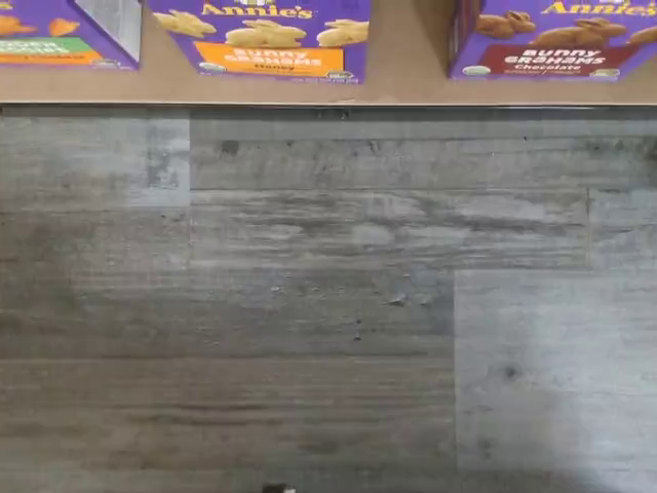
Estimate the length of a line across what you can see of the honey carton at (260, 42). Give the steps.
True size ≈ 13.4 cm
Opposite edges: (176, 42), (365, 42)
Size in the image = 365 − 176 = 189 px
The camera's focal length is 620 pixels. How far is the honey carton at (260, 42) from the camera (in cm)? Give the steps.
Depth = focal length × true size / size in the image = 620 × 13.4 / 189 = 44.0 cm
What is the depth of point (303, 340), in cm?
57.9
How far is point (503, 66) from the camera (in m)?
0.473
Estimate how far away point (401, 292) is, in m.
0.579
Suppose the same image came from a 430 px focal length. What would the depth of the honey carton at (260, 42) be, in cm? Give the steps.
Depth = focal length × true size / size in the image = 430 × 13.4 / 189 = 30.5 cm
